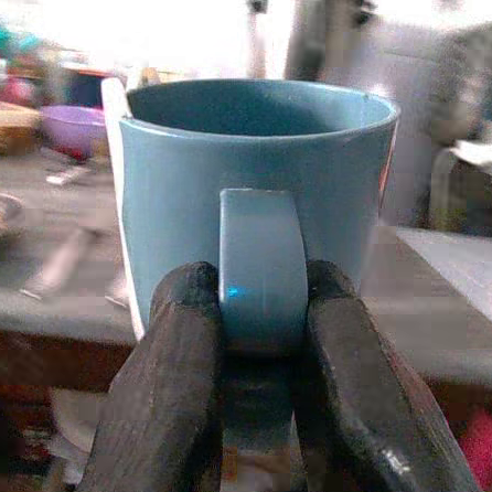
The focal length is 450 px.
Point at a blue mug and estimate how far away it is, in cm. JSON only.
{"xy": [253, 206], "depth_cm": 8.6}
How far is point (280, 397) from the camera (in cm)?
8.1
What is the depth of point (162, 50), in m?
0.85
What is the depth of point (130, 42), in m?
0.85
